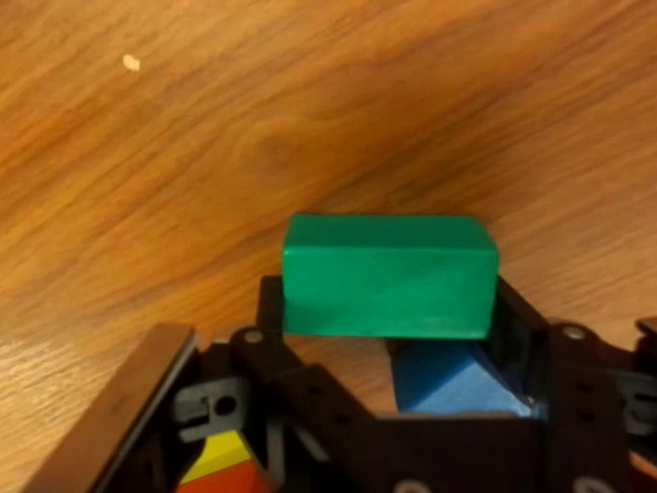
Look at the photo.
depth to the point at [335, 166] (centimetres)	16.2
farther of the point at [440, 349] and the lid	Lid not found
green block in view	Yes
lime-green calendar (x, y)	Lime-green calendar not visible
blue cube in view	Yes
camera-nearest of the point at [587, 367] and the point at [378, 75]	point at [587, 367]
